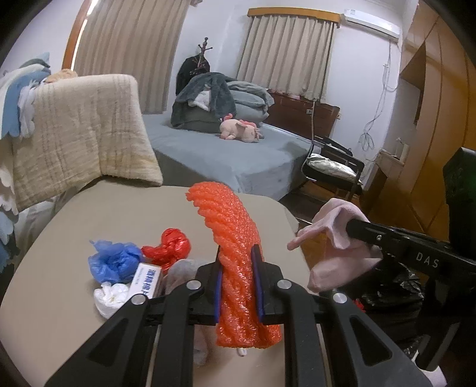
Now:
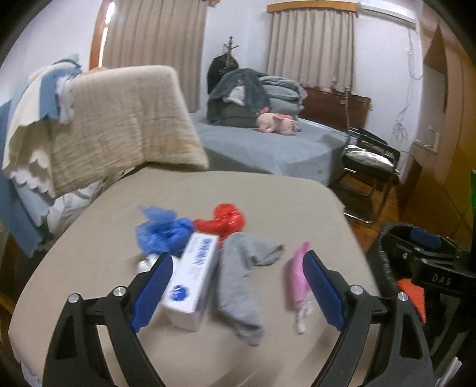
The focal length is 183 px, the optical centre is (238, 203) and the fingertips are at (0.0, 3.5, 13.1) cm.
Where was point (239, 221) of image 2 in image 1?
[185, 247]
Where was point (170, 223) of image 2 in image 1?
[119, 253]
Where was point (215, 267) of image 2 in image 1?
[160, 295]
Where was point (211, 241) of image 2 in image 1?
[154, 273]
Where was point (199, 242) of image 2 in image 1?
[143, 274]
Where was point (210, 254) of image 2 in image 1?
[153, 286]
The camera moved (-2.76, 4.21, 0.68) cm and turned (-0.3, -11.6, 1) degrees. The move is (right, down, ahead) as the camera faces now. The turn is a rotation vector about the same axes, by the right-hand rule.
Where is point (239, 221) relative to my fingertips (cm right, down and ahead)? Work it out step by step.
In image 1: (185, 247)
Lens distortion: too large to triangulate
Depth by eye ≈ 28.5 cm
Right of the camera = (x - centre x) · depth / focal length = (239 - 238) · 28.5 / 183 = 0.2 cm
Down from the camera = (y - centre y) · depth / focal length = (221 - 203) · 28.5 / 183 = 2.8 cm
Offset = (right, down, depth) - fingertips = (0.2, 2.8, 28.5) - (0.0, 3.5, 13.1) = (0.2, -0.7, 15.4) cm
Is that point where the fingertips would close? no
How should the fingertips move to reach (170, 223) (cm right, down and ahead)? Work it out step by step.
In image 1: (119, 253)
Lens distortion: too large to triangulate
Depth by eye ≈ 21.6 cm
Right of the camera ≈ -8.4 cm
Down from the camera ≈ 2.5 cm
Offset = (right, down, depth) - fingertips = (-8.4, 2.5, 21.6) - (0.0, 3.5, 13.1) = (-8.4, -1.0, 8.5) cm
Is that point where the fingertips would close? no
